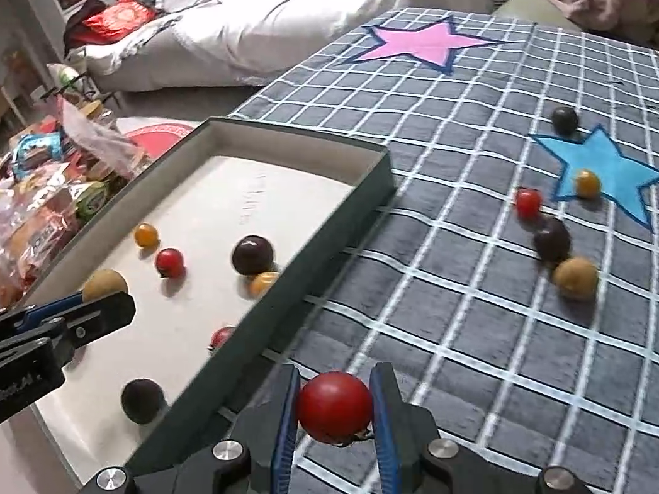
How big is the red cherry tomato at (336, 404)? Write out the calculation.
Actual size ~ 2.2 cm
Opposite edges: (304, 429), (364, 384)
Apparent size = sqrt((364 - 304)**2 + (429 - 384)**2) = 75 px
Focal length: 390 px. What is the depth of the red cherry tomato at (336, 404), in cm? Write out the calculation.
Distance = focal length * actual size / apparent size = 390 * 2.2 / 75 = 11.4 cm
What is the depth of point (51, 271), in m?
0.276
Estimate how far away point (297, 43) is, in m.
1.121
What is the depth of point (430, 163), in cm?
29.4
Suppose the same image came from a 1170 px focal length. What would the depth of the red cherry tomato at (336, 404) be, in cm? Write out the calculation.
Distance = focal length * actual size / apparent size = 1170 * 2.2 / 75 = 34.3 cm
